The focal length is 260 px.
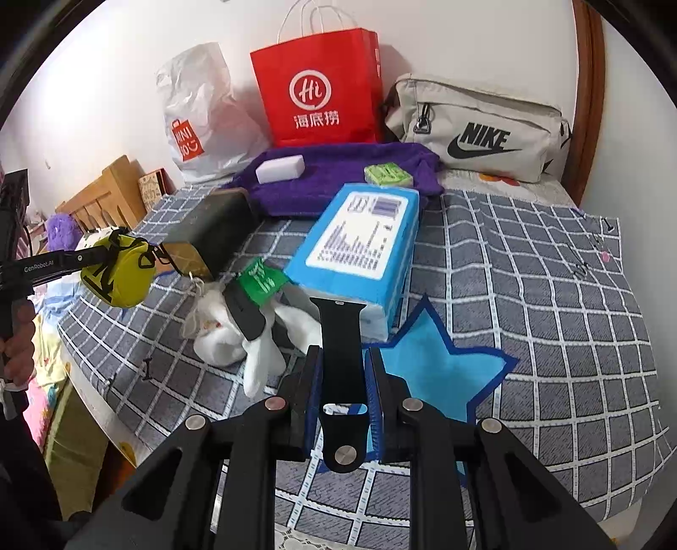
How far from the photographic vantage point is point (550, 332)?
0.621ft

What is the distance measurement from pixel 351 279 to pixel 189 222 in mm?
231

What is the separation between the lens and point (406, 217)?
0.768 ft

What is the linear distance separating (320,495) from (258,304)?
148 millimetres

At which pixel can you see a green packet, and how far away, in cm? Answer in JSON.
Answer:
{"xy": [260, 281], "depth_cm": 20.4}

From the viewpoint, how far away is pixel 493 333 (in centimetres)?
19.2

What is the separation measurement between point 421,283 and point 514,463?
21.4cm

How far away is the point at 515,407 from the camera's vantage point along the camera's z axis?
154 mm

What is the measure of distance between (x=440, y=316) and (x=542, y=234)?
22.2cm

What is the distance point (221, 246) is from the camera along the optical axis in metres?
0.295

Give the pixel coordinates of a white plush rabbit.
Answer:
[237,334]

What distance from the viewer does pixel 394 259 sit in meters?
0.203

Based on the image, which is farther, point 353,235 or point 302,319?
point 353,235

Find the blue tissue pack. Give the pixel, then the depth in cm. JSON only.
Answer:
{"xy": [360, 250], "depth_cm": 21.0}

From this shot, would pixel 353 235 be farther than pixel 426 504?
Yes

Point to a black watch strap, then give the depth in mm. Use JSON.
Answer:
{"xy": [341, 339], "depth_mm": 131}

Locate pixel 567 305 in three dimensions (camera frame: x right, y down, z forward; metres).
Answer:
(0.237, 0.019, 0.200)

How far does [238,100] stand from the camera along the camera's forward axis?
0.501 m

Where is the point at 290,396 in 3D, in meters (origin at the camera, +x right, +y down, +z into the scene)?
(-0.018, 0.037, 0.082)

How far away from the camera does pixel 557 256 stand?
0.247 metres

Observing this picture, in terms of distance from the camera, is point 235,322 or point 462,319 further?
point 462,319
